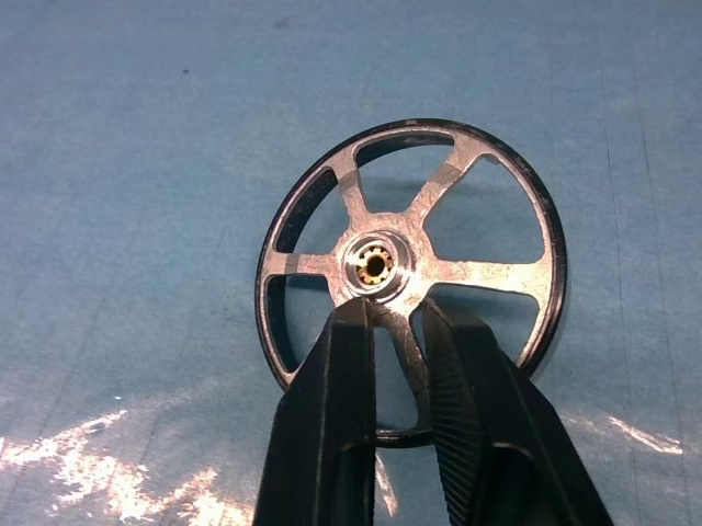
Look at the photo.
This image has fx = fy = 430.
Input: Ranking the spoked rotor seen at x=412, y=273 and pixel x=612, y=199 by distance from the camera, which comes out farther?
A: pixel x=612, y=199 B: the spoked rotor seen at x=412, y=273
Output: A
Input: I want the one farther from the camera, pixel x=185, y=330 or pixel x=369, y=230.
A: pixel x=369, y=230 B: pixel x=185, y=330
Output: B
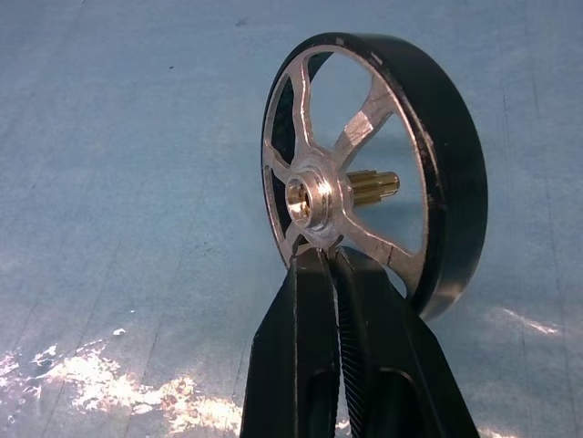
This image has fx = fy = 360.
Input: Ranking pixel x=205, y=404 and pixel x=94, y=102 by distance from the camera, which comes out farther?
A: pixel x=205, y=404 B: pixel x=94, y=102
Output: B
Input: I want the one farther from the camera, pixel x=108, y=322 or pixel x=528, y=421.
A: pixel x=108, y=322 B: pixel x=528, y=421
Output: A
